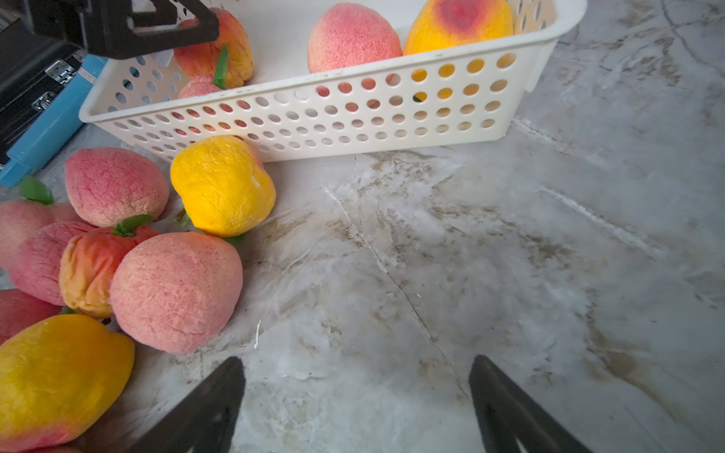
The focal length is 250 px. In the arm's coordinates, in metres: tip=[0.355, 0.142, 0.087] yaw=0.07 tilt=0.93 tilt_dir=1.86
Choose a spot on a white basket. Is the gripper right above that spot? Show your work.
White basket: pixel (293, 123)
Spot straight below the gripper: (389, 363)
Error right in the picture ≈ -0.054 m
Error up in the picture ≈ 0.144 m
Picture right, in the arm's axes = (cos(yaw), sin(yaw)) = (cos(0.07), sin(0.07)) = (0.998, 0.070)
Picture up, in the arm's axes = (-sin(yaw), cos(yaw)) = (-0.070, 0.998)
Move = error right × picture right + error up × picture up = -0.054 × (0.998, 0.070) + 0.144 × (-0.070, 0.998) = (-0.064, 0.140) m
New position = tip + move = (0.355, 0.142) + (-0.064, 0.140) = (0.291, 0.282) m
Length of the move = √((-0.064)² + 0.140²) = 0.154 m
Lined up (within 0.02 m)? 0.154 ≥ 0.02, so no
